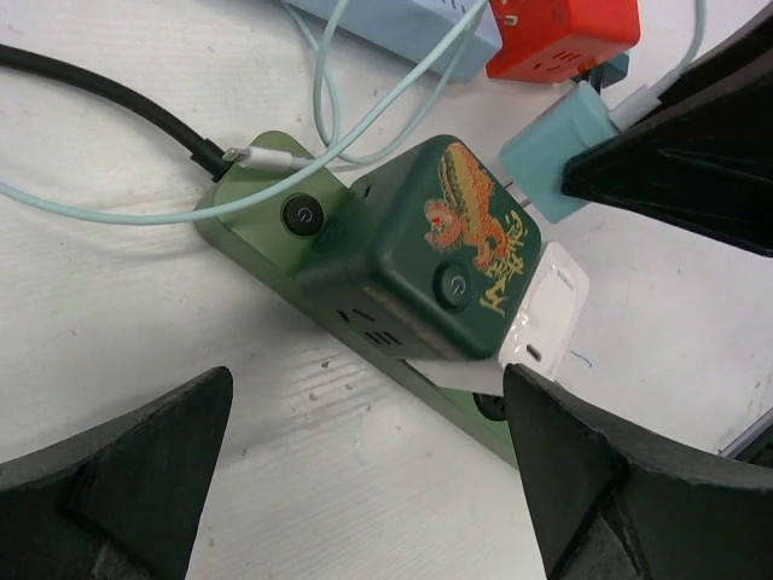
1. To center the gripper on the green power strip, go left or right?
left
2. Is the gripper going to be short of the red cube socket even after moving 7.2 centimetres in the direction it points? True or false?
true
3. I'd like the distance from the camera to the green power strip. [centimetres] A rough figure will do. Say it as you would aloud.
seventeen centimetres
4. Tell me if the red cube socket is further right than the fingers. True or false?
true
